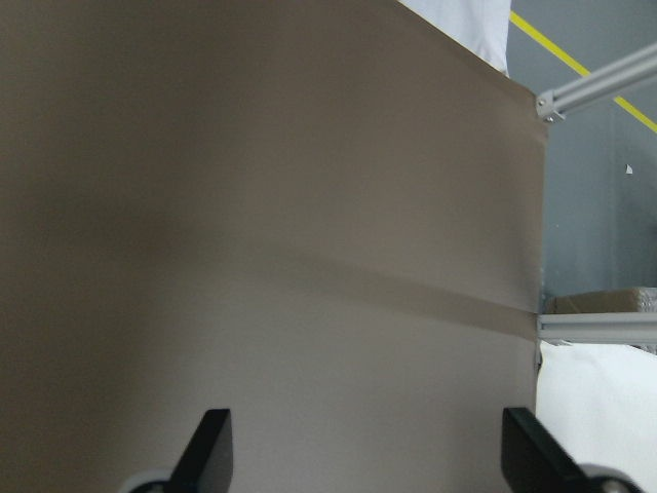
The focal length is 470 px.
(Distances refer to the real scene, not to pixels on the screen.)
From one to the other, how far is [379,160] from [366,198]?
1.94 inches

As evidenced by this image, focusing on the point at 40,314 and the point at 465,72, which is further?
the point at 465,72

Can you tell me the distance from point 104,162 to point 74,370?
0.15 meters

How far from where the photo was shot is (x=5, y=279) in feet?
1.03

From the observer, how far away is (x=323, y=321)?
0.43m

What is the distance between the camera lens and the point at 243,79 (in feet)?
1.45

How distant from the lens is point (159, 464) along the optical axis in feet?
1.10

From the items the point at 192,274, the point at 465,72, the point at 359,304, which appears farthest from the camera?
the point at 465,72

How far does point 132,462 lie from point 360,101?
39.5 centimetres

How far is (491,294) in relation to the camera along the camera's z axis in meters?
0.56

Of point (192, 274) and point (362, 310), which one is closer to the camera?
point (192, 274)

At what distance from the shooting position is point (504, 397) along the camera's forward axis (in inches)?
21.41

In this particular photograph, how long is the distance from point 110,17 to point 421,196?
1.126ft

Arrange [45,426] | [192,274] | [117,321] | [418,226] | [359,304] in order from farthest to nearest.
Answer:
[418,226] > [359,304] > [192,274] > [117,321] > [45,426]

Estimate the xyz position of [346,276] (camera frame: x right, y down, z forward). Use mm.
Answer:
(16, 31, 454)

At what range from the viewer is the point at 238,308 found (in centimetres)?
39.0

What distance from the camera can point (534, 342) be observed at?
0.59 metres

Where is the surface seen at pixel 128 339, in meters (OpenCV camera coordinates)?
(-0.145, 0.068, 0.342)

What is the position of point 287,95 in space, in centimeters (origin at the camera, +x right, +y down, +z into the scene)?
(-4.1, -14.6, 46.4)

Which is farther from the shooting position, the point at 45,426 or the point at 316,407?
the point at 316,407

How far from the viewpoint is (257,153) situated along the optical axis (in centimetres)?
43.1

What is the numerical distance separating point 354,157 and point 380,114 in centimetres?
6.9

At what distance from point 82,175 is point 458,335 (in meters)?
0.40
